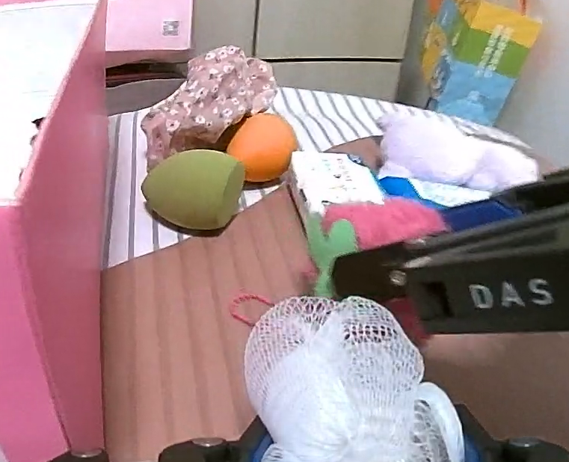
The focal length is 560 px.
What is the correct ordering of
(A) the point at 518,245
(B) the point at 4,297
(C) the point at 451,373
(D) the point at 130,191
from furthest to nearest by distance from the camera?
(D) the point at 130,191
(C) the point at 451,373
(A) the point at 518,245
(B) the point at 4,297

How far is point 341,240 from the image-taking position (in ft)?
0.656

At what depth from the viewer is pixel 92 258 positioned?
0.201m

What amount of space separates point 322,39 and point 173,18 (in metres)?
0.372

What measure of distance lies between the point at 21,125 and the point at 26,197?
0.464ft

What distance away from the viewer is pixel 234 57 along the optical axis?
0.999 feet

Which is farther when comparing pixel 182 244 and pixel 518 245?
pixel 182 244

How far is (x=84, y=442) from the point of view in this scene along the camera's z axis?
0.133 m

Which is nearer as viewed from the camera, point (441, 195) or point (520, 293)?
point (520, 293)

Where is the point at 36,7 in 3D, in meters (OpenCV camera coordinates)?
(-0.158, -0.141, 0.306)

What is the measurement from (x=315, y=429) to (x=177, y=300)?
140mm

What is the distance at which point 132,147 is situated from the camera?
14.21 inches

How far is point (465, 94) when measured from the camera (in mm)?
804

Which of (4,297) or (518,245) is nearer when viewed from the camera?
(4,297)

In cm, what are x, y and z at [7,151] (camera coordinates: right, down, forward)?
(-11.1, -3.3, 20.2)

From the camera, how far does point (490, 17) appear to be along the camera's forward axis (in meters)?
0.718

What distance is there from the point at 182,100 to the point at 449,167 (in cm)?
15.8

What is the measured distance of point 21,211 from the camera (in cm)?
8.9

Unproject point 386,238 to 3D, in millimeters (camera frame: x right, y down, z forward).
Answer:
(37, 2, 199)

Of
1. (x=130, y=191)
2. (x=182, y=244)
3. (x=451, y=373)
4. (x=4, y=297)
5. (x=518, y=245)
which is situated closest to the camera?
(x=4, y=297)

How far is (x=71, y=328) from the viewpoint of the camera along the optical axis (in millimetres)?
136

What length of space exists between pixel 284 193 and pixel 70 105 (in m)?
0.182

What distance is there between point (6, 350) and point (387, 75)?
1204mm
